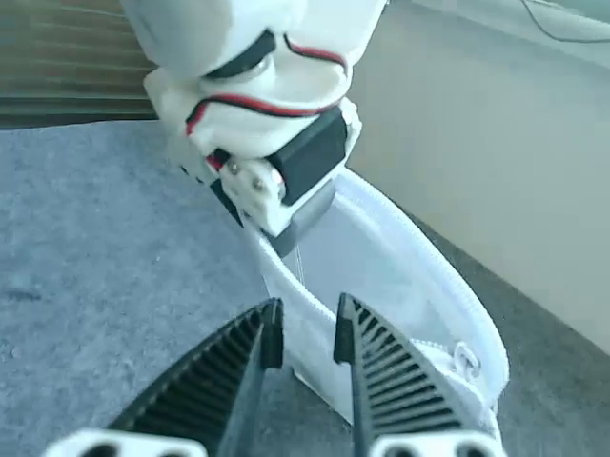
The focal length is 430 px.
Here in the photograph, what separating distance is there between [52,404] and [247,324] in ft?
0.759

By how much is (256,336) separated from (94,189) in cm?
41.2

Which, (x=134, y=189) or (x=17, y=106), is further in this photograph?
(x=17, y=106)

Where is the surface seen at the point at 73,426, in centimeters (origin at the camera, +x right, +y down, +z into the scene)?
(-14.7, 12.0, 26.2)

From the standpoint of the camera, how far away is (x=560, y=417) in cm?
34.9

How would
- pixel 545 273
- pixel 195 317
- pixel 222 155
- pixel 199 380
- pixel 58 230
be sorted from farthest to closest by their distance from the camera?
pixel 545 273 > pixel 58 230 > pixel 195 317 > pixel 222 155 > pixel 199 380

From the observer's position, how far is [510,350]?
39.8cm

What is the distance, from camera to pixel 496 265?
489 mm

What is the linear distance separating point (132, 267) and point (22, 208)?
0.432 ft

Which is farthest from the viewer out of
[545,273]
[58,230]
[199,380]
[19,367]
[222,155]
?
[545,273]

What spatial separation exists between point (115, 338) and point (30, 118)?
47.2 cm

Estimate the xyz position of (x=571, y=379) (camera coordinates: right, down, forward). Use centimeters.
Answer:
(22.8, 13.5, 38.5)

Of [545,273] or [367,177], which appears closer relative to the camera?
[545,273]

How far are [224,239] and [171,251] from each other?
54mm

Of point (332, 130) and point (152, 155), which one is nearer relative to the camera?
point (332, 130)

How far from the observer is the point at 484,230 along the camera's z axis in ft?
1.605

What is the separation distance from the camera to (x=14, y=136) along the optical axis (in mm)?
502

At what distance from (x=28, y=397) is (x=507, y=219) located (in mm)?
450

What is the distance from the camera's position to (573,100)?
39.3 centimetres

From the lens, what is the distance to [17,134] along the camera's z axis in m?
0.505

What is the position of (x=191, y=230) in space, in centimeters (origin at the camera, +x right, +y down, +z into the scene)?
(-12.6, 0.2, 43.4)

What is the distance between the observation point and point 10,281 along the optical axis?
0.338 m

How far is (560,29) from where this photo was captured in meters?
0.363
